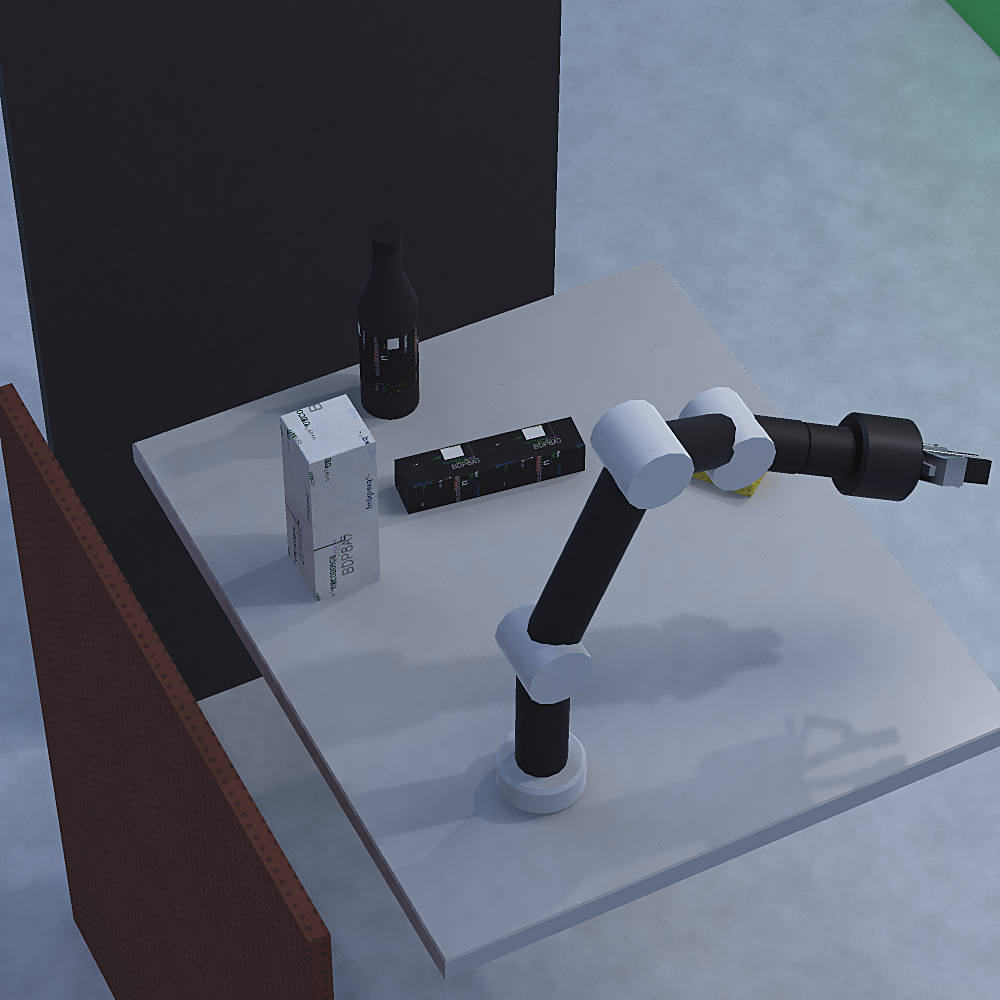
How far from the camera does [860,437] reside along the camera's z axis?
293.8 centimetres

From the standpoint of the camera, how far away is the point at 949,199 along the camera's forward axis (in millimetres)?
4700

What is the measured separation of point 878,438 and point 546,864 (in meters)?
0.487

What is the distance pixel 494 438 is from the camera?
3276 millimetres

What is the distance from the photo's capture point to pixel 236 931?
3.011 m

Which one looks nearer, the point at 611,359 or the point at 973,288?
the point at 611,359

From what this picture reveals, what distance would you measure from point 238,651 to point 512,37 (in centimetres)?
90.9

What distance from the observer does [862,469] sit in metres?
2.931

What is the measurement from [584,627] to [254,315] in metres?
0.915

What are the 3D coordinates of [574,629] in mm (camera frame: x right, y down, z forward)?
(65, 113, 2853)

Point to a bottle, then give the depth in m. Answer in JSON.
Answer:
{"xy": [388, 331], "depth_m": 3.253}

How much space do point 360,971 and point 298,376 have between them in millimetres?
691

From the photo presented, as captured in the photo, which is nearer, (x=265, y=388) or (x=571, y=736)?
(x=571, y=736)

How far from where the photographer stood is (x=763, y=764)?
3047mm

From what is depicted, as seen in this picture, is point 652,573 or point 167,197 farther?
point 167,197

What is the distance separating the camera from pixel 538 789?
2982 millimetres

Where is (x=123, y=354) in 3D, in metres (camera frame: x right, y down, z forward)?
(-0.412, -0.159, 3.590)

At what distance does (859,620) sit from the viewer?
3.167 meters
